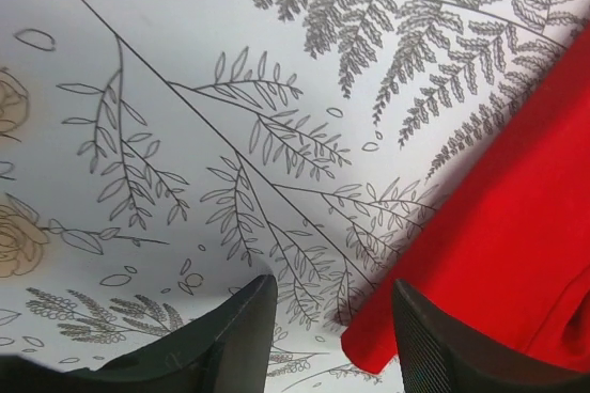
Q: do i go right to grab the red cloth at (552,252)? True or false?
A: True.
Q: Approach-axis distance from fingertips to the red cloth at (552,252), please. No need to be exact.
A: Approx. 1 in.
